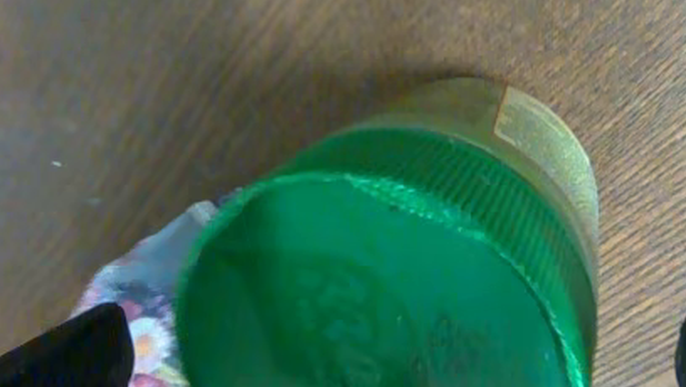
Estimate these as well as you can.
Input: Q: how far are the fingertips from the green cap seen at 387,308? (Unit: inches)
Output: Around 0.9 inches
